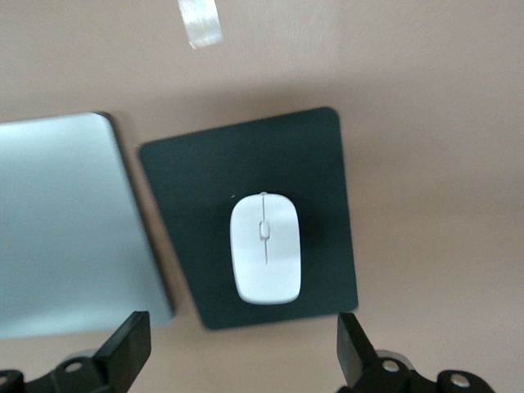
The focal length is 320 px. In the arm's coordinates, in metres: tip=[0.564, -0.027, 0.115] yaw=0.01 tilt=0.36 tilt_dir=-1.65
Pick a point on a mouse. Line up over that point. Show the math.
Mouse: at (264, 247)
Where the gripper would land: (256, 215)
Error right in the image: about 0.007 m
Error up in the image: about -0.027 m
Image right, in the arm's axes = (cos(yaw), sin(yaw)) = (cos(0.01), sin(0.01)) = (1.000, 0.010)
Image up, in the arm's axes = (-sin(yaw), cos(yaw)) = (-0.010, 1.000)
Move = error right * image right + error up * image up = 0.007 * (1.000, 0.010) + (-0.027) * (-0.010, 1.000) = (0.007, -0.027) m
Target = tip + move = (0.564, -0.027) + (0.007, -0.027) = (0.571, -0.054) m
Length of the move = sqrt(0.007^2 + (-0.027)^2) = 0.028 m
Lined up before the move (within 0.02 m)? 0.028 >= 0.02, so no
